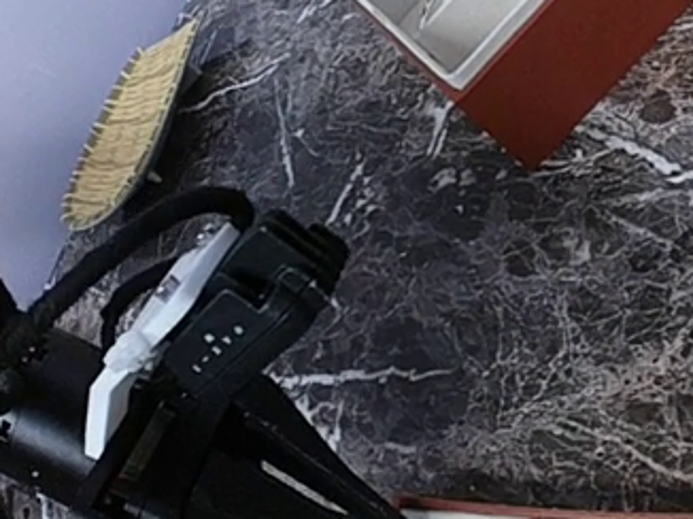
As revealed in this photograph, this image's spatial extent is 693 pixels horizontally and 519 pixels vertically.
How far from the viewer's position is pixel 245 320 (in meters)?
0.170

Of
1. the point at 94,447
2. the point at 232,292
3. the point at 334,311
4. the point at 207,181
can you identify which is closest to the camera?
the point at 232,292

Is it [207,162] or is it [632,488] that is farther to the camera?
[207,162]

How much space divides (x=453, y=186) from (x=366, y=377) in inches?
3.87

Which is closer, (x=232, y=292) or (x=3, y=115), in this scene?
(x=232, y=292)

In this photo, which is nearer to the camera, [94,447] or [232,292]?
[232,292]

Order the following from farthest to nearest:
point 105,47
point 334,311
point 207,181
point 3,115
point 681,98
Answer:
1. point 105,47
2. point 3,115
3. point 207,181
4. point 334,311
5. point 681,98

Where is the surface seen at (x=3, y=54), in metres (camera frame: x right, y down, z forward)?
(-0.368, -0.212, 0.697)

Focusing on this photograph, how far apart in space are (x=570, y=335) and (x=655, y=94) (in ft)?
0.348

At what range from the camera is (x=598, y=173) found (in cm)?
28.3

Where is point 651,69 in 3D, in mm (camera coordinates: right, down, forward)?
(128, -80, 282)

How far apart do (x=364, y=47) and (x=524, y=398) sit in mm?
269

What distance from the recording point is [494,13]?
34.6cm

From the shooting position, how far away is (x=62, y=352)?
228 mm

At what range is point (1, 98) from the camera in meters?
0.704

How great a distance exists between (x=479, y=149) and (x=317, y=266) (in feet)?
0.616

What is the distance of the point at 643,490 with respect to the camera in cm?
21.8

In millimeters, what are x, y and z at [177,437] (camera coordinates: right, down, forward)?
(-51, 53, 212)

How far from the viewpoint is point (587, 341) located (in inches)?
10.09

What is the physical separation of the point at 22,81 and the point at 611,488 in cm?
70.6

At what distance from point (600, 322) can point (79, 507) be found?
187mm

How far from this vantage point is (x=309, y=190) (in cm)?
42.7

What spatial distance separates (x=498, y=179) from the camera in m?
0.321
